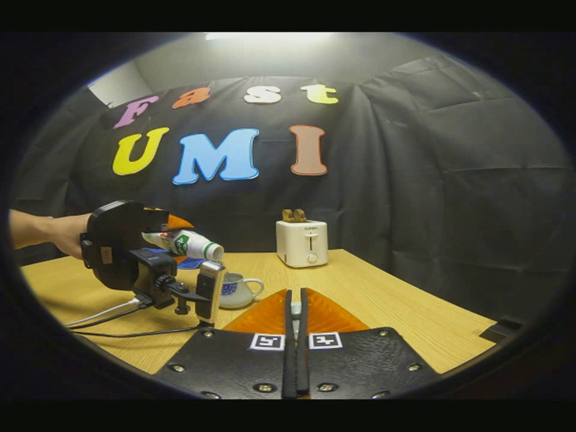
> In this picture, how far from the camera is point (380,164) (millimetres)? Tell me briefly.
The estimated depth of point (380,164) from the camera is 687 millimeters.
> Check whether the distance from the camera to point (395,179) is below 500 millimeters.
No.
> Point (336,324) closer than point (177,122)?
Yes.
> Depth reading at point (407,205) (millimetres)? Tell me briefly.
Along the camera's viewing axis, point (407,205) is 620 millimeters out.
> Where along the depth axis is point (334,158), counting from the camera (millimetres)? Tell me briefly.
Point (334,158) sits 735 millimeters from the camera.
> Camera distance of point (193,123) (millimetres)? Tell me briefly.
Measured from the camera, point (193,123) is 661 millimeters away.
